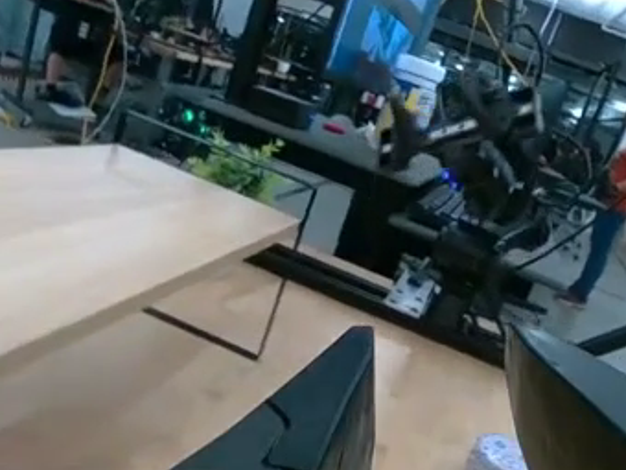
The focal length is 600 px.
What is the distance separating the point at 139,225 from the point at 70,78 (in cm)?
463.1

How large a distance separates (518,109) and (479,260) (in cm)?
23.0

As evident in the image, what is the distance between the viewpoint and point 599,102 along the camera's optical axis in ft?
13.52

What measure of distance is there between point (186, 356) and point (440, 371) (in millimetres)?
300

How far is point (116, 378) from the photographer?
1.618 feet

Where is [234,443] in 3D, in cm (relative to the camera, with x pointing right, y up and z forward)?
(-0.8, -2.3, 6.6)

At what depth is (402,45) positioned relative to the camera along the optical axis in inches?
56.88

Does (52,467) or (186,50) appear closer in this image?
(52,467)

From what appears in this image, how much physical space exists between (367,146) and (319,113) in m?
0.13

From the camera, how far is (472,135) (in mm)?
609

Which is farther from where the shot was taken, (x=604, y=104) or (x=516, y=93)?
(x=604, y=104)

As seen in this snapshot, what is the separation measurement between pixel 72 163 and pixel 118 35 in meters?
4.38

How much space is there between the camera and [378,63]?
131.0cm

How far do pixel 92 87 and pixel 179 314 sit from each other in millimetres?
4383

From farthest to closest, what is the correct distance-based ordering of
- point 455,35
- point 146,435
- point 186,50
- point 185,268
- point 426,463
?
point 186,50
point 455,35
point 426,463
point 146,435
point 185,268

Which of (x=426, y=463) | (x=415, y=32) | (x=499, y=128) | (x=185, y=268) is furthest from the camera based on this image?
(x=415, y=32)

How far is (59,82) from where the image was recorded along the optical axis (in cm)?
458.3

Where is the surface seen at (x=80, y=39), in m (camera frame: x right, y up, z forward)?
(-1.657, 1.406, 4.504)

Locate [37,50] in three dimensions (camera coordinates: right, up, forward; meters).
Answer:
(-1.956, 1.323, 4.522)

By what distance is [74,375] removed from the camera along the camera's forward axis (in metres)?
0.48

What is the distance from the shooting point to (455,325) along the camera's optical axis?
780 millimetres

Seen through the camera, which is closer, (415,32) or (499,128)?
(499,128)

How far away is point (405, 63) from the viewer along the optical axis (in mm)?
1250
